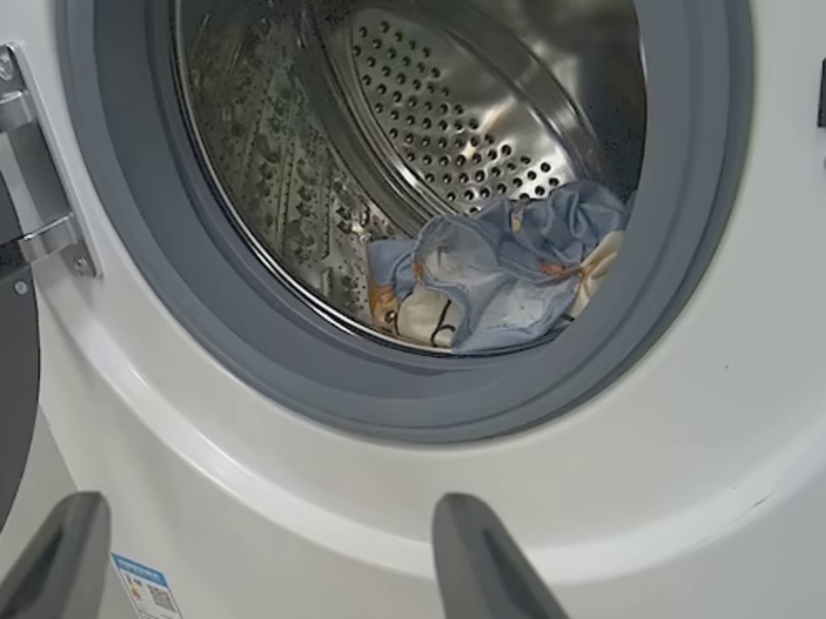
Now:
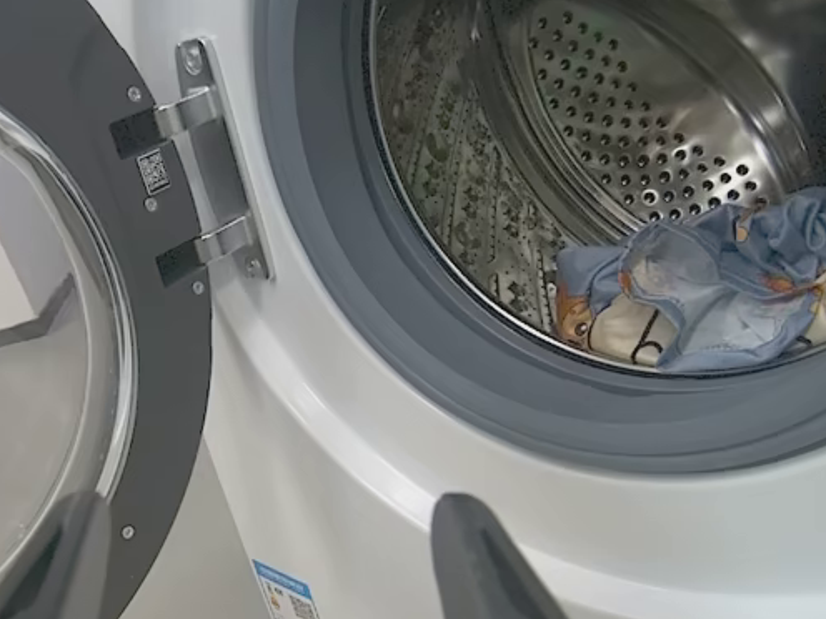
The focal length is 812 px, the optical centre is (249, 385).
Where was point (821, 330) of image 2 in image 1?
[580, 308]
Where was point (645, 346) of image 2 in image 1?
[442, 330]
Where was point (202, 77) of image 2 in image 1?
[14, 82]
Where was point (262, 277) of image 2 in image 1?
[90, 274]
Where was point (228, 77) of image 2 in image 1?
[39, 82]
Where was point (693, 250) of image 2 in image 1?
[477, 240]
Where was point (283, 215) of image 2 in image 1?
[104, 215]
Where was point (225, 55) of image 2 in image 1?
[34, 61]
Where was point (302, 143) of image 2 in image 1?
[113, 146]
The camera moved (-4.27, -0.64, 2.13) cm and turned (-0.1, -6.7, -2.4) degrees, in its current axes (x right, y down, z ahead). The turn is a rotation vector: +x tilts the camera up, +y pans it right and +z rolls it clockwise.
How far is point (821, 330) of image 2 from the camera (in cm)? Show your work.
Match in image 1: (580, 308)
Lens distortion: small
With the camera's turn undone = (580, 308) rotated by (0.1, 6.7, 2.4) degrees = (700, 319)
Shift in x = 700 - 821 = -121 px
Pixels from centre = 700 - 249 = 451 px
Depth = (focal length × move right - pixels from centre × move ahead) / shift = (812 × (-4.27) - 451 × 2.13) / (-121) = (-3467.24 - 960.63) / (-121) = -4427.87 / (-121) = 36.6 cm
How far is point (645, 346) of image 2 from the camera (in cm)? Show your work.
Match in image 1: (442, 330)
Lens distortion: small
With the camera's turn undone = (442, 330) rotated by (0.1, 6.7, 2.4) degrees = (548, 337)
Shift in x = 548 - 645 = -97 px
Pixels from centre = 548 - 249 = 299 px
Depth = (focal length × move right - pixels from centre × move ahead) / shift = (812 × (-4.27) - 299 × 2.13) / (-97) = (-3467.24 - 636.87) / (-97) = -4104.11 / (-97) = 42.3 cm
